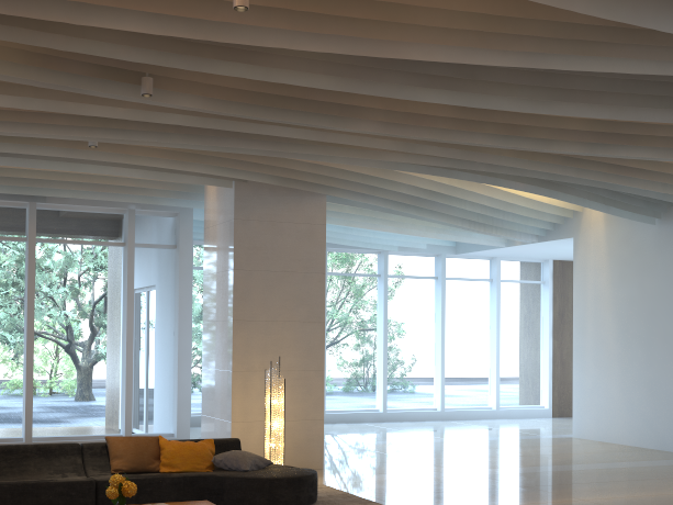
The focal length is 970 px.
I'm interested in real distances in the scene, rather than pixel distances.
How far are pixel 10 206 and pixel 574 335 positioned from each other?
31.6 ft

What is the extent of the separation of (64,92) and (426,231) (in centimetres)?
1000

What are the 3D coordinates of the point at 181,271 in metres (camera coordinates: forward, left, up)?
(14.22, 2.27, -0.28)

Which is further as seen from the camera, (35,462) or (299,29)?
(35,462)

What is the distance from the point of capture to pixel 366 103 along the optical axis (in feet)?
28.1

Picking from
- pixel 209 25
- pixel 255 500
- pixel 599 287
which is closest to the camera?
pixel 209 25

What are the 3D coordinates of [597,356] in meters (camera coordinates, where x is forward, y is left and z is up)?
(16.48, -4.42, -1.76)

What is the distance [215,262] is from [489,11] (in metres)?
6.93

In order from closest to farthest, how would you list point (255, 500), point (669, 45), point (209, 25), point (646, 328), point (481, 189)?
point (209, 25), point (669, 45), point (255, 500), point (481, 189), point (646, 328)

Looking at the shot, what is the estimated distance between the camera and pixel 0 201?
13341 millimetres

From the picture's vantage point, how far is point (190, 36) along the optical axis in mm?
6139

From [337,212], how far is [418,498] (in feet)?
21.1

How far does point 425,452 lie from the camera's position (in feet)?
46.7

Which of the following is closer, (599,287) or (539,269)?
(599,287)

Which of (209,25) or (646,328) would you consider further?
(646,328)

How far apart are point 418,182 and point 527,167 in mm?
2961

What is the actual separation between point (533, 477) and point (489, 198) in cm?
495

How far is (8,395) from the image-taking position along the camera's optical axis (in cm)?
1325

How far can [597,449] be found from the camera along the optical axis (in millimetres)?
15010

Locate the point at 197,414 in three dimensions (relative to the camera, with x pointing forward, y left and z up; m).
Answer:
(18.23, 2.64, -3.07)

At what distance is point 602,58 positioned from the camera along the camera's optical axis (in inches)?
269

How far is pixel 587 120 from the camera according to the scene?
946cm

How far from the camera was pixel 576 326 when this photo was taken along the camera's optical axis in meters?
17.0
